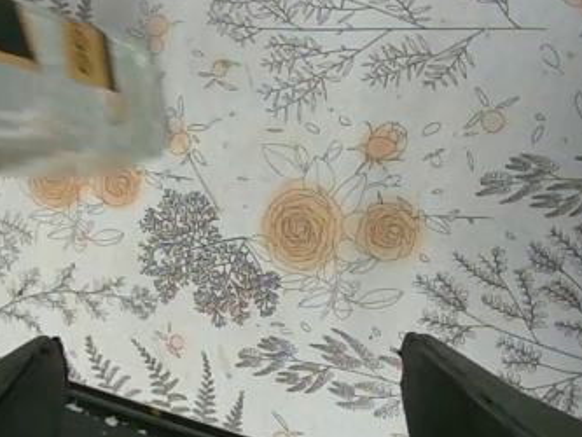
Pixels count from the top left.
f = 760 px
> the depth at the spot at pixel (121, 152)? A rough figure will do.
35 centimetres
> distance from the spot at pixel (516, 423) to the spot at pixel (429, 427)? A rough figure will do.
3 centimetres
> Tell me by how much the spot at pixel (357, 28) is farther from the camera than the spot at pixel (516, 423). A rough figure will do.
25 centimetres
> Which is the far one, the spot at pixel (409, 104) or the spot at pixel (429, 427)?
The spot at pixel (409, 104)
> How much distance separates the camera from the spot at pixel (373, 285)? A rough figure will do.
35 centimetres
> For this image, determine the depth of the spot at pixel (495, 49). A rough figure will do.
33 centimetres
